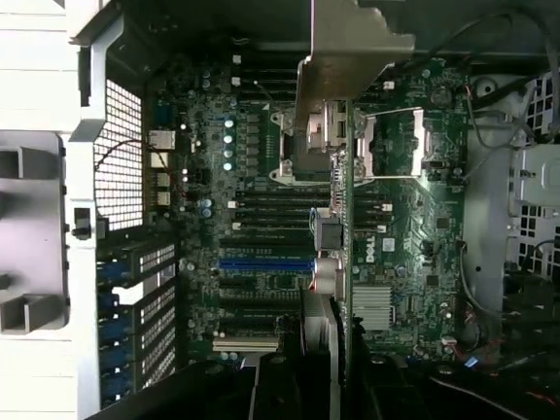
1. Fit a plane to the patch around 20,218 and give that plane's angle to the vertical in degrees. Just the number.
89
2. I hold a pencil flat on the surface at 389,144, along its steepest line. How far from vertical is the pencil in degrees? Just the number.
87
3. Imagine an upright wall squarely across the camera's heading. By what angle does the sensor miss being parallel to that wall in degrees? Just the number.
86
